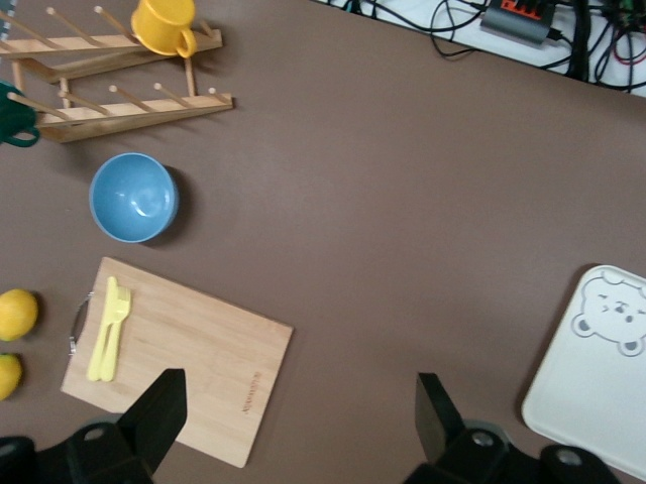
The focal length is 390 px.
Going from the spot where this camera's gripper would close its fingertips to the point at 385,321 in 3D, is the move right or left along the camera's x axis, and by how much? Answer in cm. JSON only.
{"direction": "right", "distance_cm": 10.0}

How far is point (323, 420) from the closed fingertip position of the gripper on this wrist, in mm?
493

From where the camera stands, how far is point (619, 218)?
0.563 meters

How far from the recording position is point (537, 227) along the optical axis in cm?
57.5

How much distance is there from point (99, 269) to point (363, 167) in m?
0.461

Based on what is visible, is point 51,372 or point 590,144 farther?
point 51,372

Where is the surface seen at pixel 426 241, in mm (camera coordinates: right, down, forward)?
(152, -7, 592)

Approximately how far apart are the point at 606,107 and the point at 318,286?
19.60 inches

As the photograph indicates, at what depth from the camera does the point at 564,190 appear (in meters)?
0.571

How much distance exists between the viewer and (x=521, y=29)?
1.849 ft

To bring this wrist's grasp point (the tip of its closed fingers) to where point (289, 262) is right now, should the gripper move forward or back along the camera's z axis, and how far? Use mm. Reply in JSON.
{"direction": "forward", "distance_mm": 449}

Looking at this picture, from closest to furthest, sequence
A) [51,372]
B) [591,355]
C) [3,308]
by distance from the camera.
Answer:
[591,355] → [3,308] → [51,372]

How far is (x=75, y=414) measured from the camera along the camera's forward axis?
65.1 centimetres

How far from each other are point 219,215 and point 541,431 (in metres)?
0.585

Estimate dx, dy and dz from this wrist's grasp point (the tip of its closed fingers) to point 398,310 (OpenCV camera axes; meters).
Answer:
(0.120, 0.035, 0.433)

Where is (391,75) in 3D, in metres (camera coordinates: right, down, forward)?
(0.099, -0.262, 0.595)

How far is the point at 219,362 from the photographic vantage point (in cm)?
61.4

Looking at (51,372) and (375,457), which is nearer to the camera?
(375,457)

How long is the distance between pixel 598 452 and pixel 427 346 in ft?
0.931

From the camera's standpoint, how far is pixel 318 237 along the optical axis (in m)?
0.608

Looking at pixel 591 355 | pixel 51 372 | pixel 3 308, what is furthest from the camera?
pixel 51 372

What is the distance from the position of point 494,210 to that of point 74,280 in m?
0.686

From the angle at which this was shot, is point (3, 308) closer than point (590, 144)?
No

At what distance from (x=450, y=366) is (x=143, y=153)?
593mm

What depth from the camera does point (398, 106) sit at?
1.949 feet

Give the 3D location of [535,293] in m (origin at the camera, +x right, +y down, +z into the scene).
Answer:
(0.310, 0.071, 0.576)

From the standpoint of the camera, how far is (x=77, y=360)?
2.104 feet
